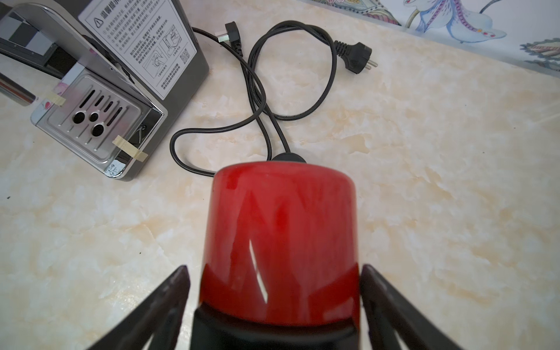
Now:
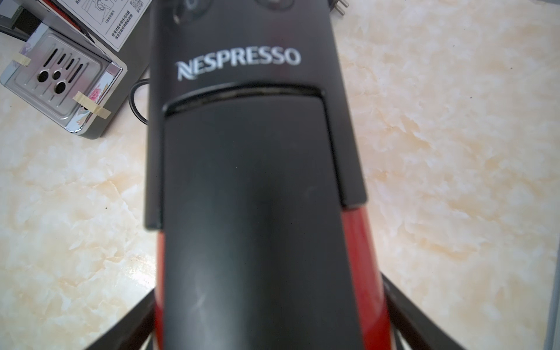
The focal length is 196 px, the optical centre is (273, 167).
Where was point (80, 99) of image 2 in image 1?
[120, 143]
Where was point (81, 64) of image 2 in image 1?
[121, 107]
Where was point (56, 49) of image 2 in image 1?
[93, 90]
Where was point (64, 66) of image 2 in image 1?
[101, 108]
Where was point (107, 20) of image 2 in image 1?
[159, 74]
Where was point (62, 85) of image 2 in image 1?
[100, 127]
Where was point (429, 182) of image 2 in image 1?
[453, 230]
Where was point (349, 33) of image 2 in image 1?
[375, 88]
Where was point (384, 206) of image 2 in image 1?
[415, 252]
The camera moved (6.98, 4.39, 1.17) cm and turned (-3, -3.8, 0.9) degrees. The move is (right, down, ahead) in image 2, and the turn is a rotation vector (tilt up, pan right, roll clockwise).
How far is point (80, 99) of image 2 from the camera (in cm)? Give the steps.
Same point in image 1: (120, 143)
Lens distortion: small
With the camera's turn undone = (120, 143) rotated by (3, 3.8, -0.9) degrees = (139, 136)
Disparity in x = 139 − 80 = 59 px
Pixels from centre = 139 − 273 = -134 px
Depth = (focal length × move right − pixels from centre × move ahead) ÷ disparity = (196 × 6.98 − (-134) × 1.17) ÷ 59 = (1368.08 − (-156.78)) ÷ 59 = 1524.86 ÷ 59 = 25.8 cm
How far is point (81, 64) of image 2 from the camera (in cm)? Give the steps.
Same point in image 1: (121, 107)
Lens distortion: small, but non-square pixels can throw off triangulation
Depth ≈ 27.0 cm
